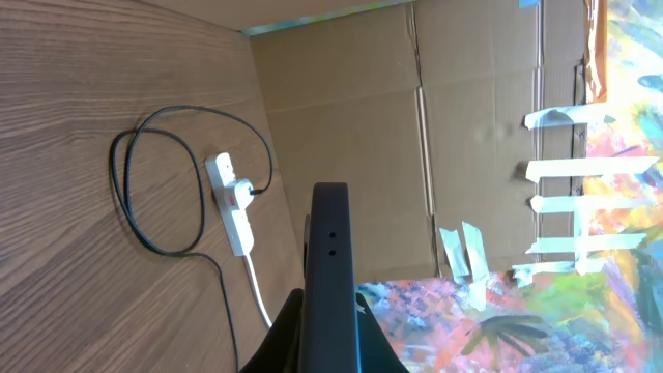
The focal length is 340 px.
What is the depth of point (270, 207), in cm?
91.3
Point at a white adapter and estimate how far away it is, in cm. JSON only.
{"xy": [233, 197], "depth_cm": 61.9}
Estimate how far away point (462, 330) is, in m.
1.167
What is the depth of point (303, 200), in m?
1.059
